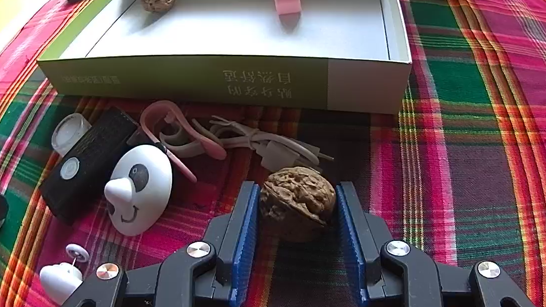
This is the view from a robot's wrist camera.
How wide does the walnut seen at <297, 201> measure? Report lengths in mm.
28 millimeters
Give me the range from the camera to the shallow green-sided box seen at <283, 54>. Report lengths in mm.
132 millimeters
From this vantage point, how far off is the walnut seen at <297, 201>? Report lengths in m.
0.107 meters
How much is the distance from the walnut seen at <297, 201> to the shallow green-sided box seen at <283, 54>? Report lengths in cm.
6.2 centimeters
